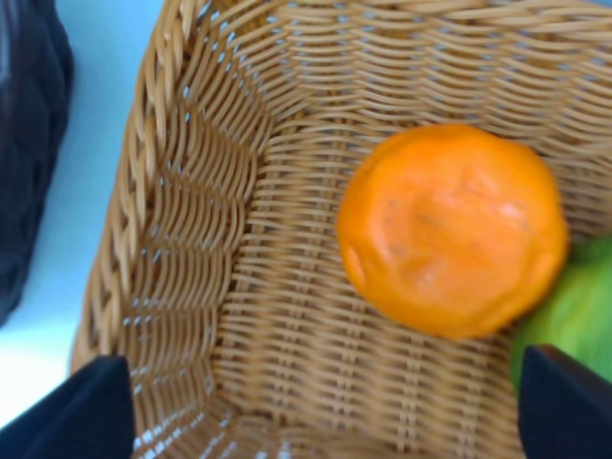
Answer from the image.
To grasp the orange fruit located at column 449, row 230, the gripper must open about 7.2 centimeters.
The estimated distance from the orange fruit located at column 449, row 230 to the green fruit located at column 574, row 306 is 4.5 centimeters.
